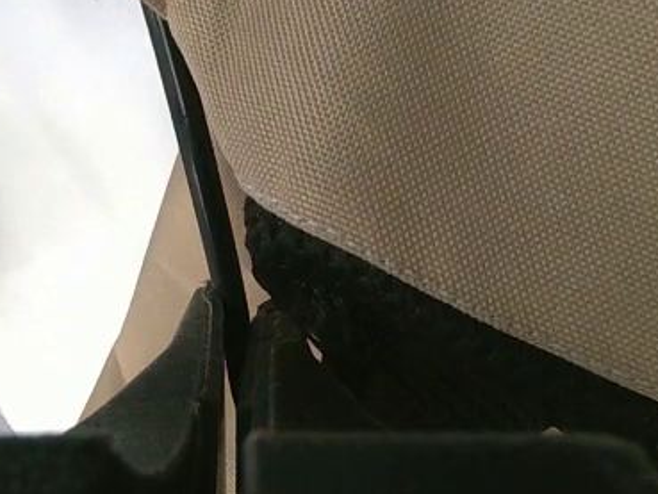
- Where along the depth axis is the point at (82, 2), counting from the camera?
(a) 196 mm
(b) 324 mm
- (b) 324 mm
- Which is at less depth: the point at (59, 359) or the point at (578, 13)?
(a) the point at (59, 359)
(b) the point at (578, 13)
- (b) the point at (578, 13)
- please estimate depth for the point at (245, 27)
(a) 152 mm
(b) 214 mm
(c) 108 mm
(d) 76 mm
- (c) 108 mm
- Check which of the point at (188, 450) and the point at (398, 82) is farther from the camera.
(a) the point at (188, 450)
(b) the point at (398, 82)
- (b) the point at (398, 82)
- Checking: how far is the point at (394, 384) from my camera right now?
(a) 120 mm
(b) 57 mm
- (a) 120 mm
